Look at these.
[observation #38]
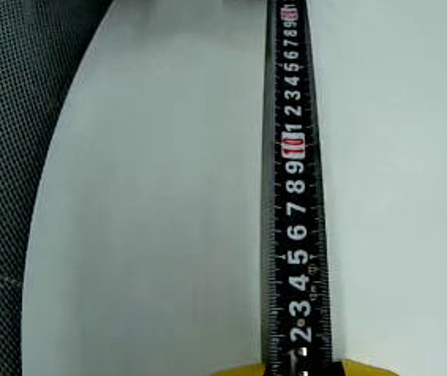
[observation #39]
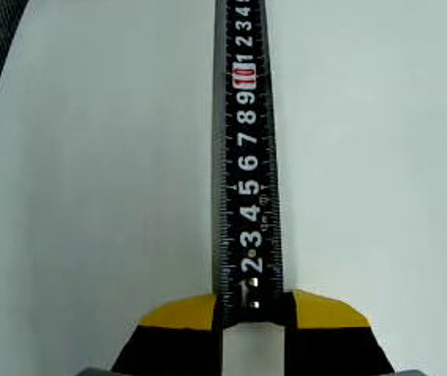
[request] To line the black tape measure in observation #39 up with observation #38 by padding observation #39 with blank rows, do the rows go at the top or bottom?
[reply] Top.
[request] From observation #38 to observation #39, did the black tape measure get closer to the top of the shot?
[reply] Yes.
